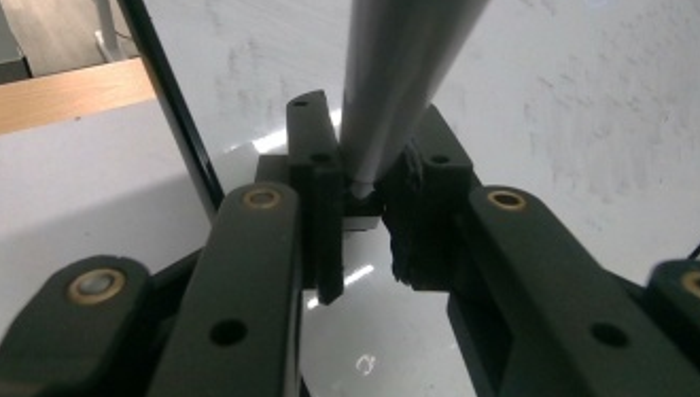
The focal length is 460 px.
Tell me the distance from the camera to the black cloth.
No black cloth in view.

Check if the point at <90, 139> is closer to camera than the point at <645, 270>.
No.

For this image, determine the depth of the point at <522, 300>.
2.5 inches.

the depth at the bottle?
Bottle not visible.

